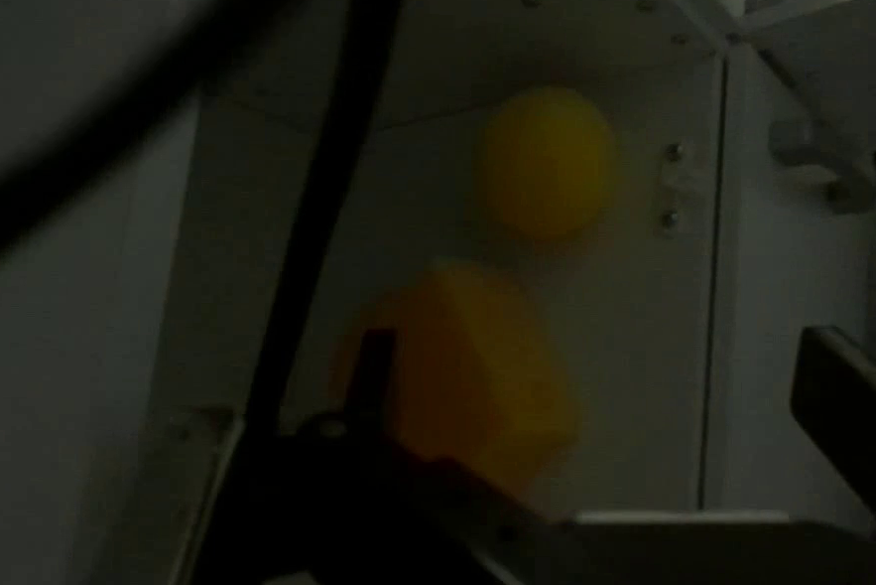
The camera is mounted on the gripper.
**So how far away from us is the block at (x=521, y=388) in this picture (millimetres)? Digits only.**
319

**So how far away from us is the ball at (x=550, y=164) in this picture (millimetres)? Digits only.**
327

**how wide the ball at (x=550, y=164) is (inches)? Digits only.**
2.6

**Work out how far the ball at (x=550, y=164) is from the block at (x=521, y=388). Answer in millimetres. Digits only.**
101

